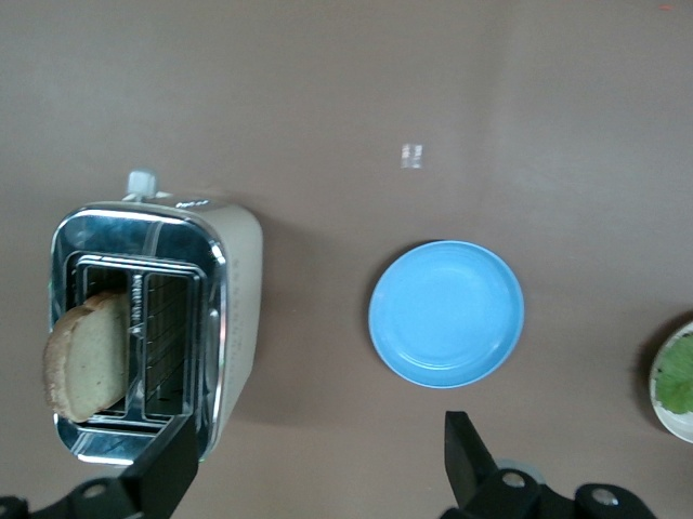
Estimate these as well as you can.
Is the toaster neither right of the centre nor in the exact middle of the photo?
Yes.
To spot the toaster near the end of an edge-to-edge sweep of the photo, should the sweep begin at the left or right edge?
Right.
